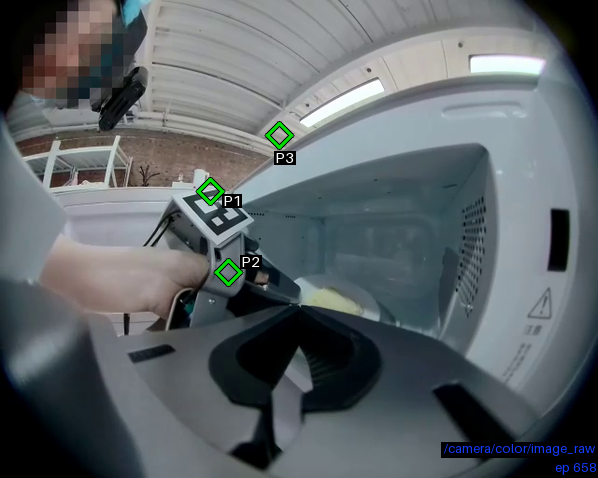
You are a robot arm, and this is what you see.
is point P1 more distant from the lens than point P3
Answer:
no
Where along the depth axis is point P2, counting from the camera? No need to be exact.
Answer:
98 mm
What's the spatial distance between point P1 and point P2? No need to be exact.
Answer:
84 mm
